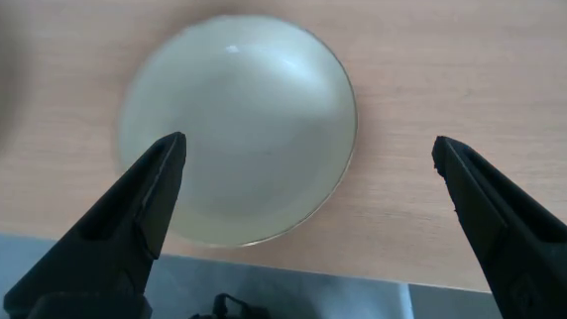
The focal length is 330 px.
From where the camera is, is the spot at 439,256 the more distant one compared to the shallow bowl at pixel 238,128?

No.

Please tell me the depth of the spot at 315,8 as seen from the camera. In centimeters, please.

Looking through the camera, the spot at 315,8 is about 25.4 cm away.

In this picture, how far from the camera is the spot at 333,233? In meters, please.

From the lens, the spot at 333,233 is about 0.218 m away.

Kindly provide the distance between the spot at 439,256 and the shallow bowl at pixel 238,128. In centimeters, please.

The distance of the spot at 439,256 from the shallow bowl at pixel 238,128 is about 16.1 cm.

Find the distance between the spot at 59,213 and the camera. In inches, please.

The camera is separated from the spot at 59,213 by 9.7 in.

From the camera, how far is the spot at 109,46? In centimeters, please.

Along the camera's viewing axis, the spot at 109,46 is 27.2 cm out.

